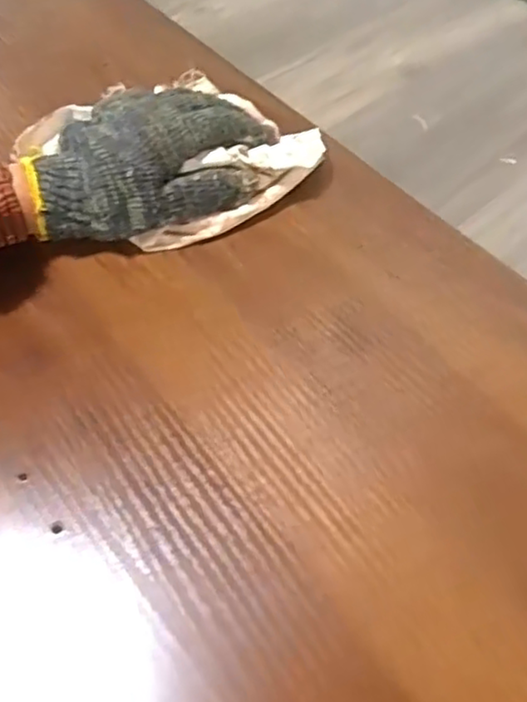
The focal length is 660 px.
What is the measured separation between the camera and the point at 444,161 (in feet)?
1.992

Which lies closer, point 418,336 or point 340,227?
point 418,336

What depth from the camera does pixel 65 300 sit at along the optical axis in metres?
0.382

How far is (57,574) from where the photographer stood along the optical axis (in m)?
0.312

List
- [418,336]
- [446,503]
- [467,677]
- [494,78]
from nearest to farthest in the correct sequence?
1. [467,677]
2. [446,503]
3. [418,336]
4. [494,78]

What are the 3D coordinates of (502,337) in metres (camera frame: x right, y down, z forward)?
(0.133, -0.008, 0.361)

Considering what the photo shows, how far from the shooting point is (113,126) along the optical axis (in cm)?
38.2

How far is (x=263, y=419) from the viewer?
34.2 centimetres

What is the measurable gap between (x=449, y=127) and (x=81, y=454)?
48.3 centimetres

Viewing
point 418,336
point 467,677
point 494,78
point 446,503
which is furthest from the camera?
point 494,78

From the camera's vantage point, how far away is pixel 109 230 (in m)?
0.382

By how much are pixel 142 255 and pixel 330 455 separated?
0.166 m

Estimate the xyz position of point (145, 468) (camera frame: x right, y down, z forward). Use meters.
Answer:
(-0.055, 0.053, 0.330)

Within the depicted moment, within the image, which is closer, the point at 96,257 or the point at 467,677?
the point at 467,677

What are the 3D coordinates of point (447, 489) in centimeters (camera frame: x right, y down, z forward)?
(8.7, 6.3, 31.8)

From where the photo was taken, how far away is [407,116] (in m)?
0.636

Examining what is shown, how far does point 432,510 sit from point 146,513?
0.428 ft

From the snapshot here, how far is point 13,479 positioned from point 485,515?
0.220 meters

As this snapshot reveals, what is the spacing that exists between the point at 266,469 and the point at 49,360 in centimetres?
13.0

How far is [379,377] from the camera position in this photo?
1.144 ft

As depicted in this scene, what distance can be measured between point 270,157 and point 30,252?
154mm

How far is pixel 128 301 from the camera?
38.2 centimetres
